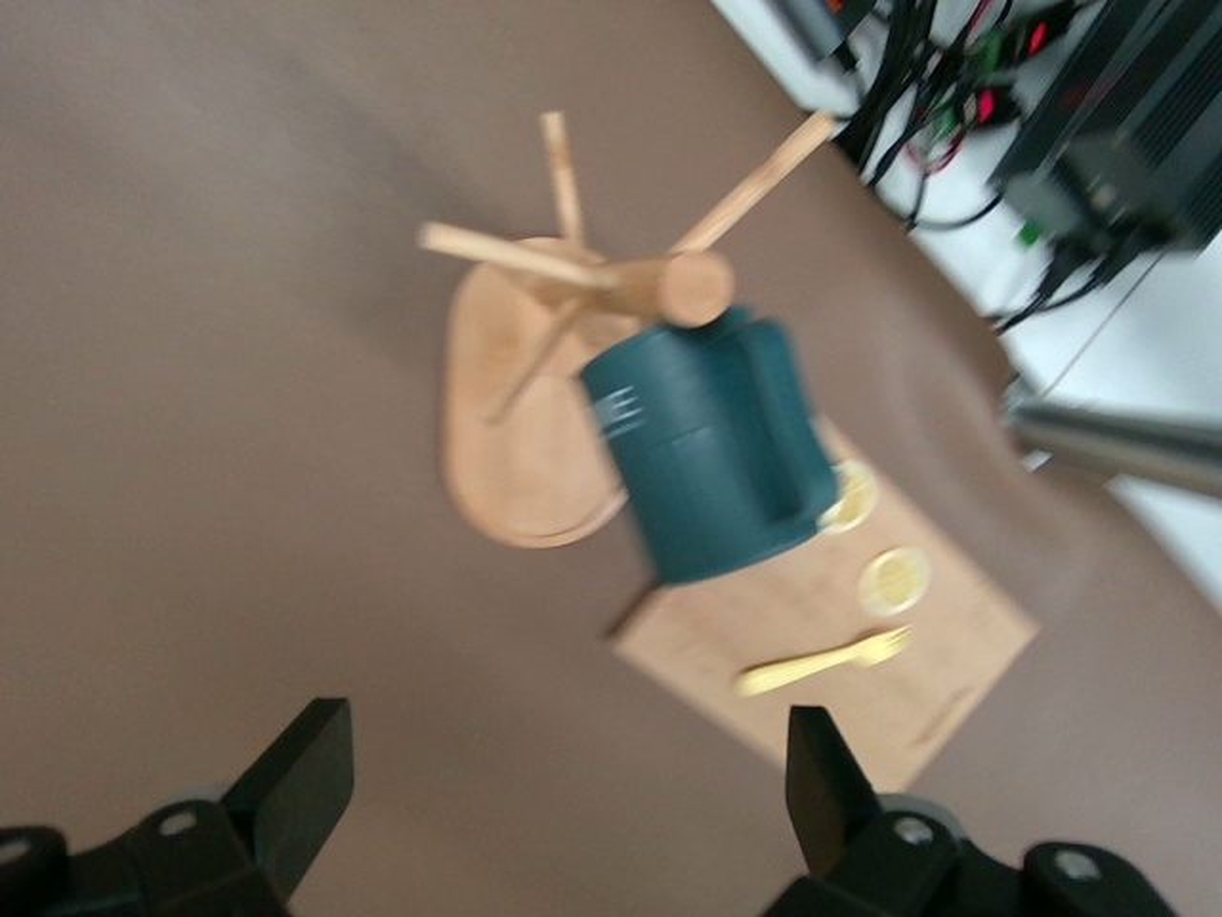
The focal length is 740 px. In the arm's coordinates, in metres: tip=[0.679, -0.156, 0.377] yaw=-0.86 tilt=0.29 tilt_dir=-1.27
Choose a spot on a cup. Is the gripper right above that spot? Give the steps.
Cup: at (716, 449)
Where the gripper would land: (458, 454)
Gap right in the image ≈ 0.078 m
Gap up in the image ≈ 0.045 m
Image right, in the arm's axes = (cos(yaw), sin(yaw)) = (cos(-0.86), sin(-0.86)) = (0.652, -0.758)
Image up, in the arm's axes = (-sin(yaw), cos(yaw)) = (0.758, 0.652)
Move = gap right · image right + gap up · image up = 0.078 · (0.652, -0.758) + 0.045 · (0.758, 0.652) = (0.085, -0.030) m
New position = tip + move = (0.679, -0.156) + (0.085, -0.030) = (0.764, -0.186) m
Distance to move = √(0.085² + (-0.030)²) = 0.090 m
Lined up (within 0.02 m)? 0.090 ≥ 0.02, so no
